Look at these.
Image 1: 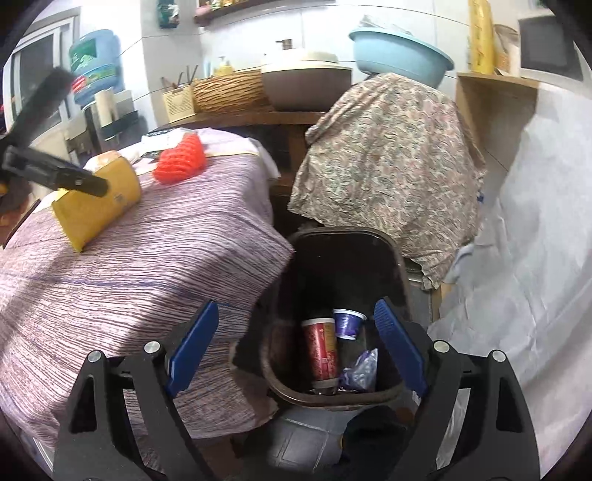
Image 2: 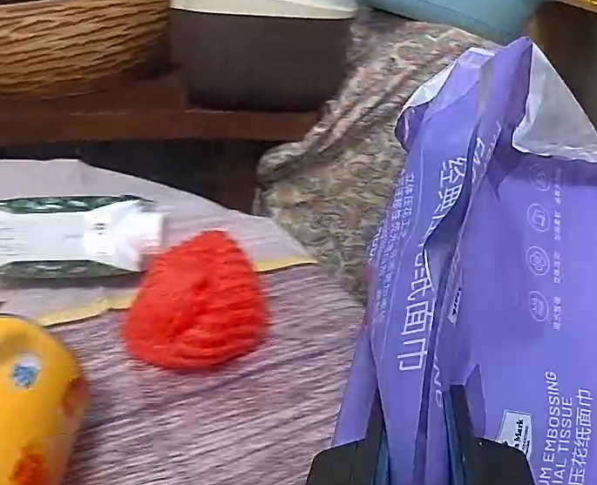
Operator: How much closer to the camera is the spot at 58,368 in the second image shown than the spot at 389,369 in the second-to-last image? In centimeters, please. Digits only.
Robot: 11
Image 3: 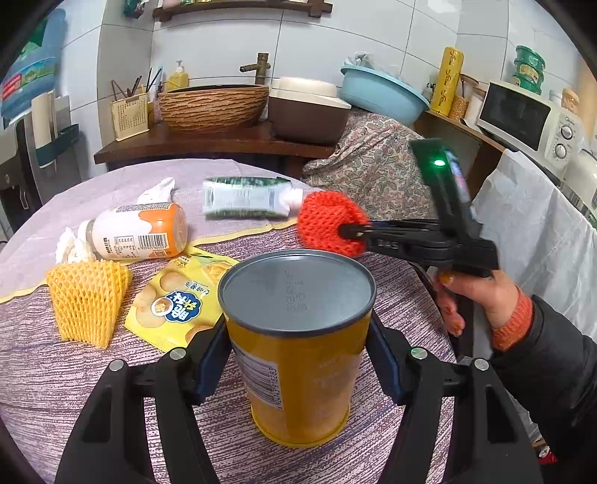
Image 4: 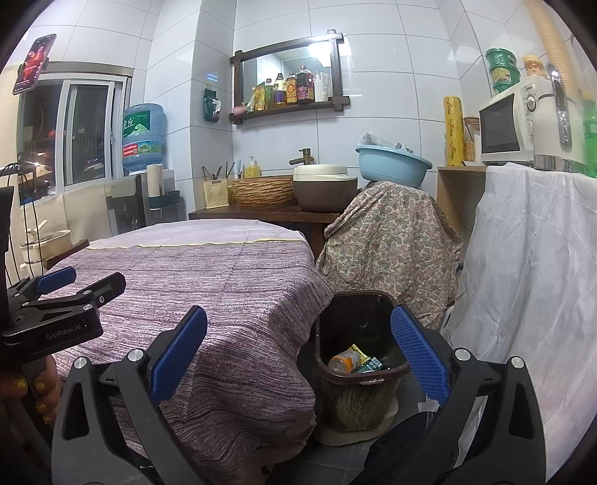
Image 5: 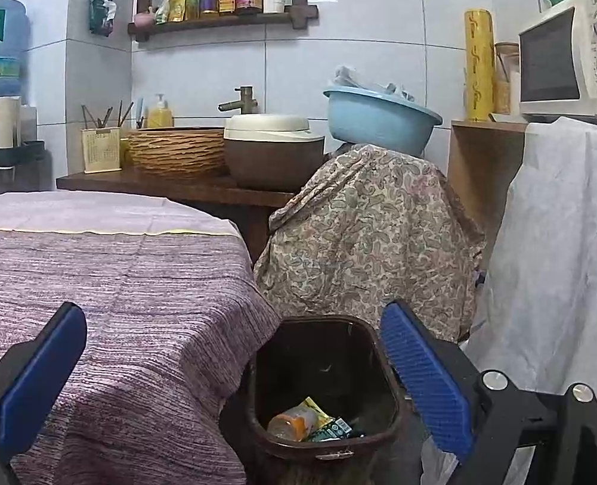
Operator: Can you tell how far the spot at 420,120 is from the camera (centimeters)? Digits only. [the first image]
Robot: 46
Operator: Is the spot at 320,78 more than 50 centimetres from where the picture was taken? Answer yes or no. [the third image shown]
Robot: Yes.
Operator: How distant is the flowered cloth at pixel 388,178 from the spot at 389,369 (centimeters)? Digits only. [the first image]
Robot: 49
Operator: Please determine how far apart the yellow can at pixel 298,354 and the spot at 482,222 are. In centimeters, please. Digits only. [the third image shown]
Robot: 73
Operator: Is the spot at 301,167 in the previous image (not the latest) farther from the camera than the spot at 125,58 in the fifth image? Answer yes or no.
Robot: No.
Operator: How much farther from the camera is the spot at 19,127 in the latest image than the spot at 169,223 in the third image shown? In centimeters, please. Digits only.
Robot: 66
